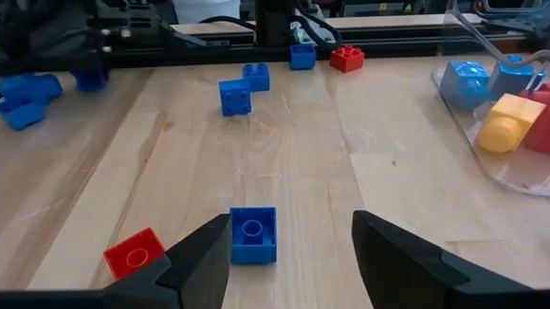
Along the gripper's pointing direction, the small yellow block seen at 514,113 lies ahead of the fingertips by 169 millimeters.
In this image, the small blue block seen at 303,50 sits on the gripper's right.
In the plane perpendicular to the gripper's axis, the tool must move to align with the red block seen at 137,251 by 90 millimeters to the left and 58 millimeters down.
From the hand's current position, the small yellow block seen at 514,113 is to the right.
In the wrist camera frame, the gripper points at the small yellow block seen at 514,113 by going up.
Only counting the approach direction, the red block seen at 137,251 is forward of the fingertip plane by 65 millimeters.
Relative to the camera, the small blue block seen at 303,50 sits at a depth of 419 millimeters.
